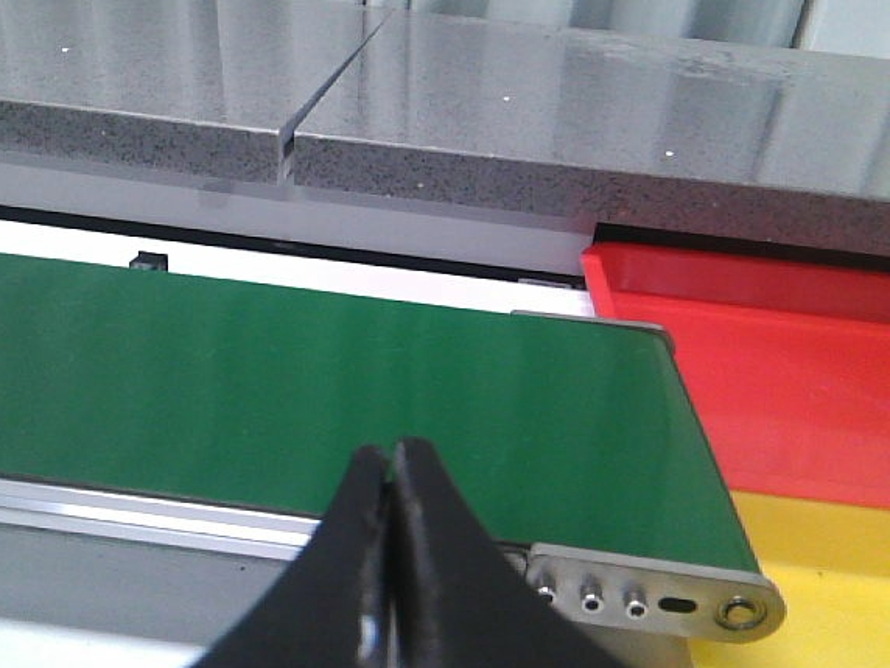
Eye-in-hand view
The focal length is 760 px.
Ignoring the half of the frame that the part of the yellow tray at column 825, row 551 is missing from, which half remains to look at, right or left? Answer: right
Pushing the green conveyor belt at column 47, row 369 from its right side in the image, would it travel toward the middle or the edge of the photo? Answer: the edge
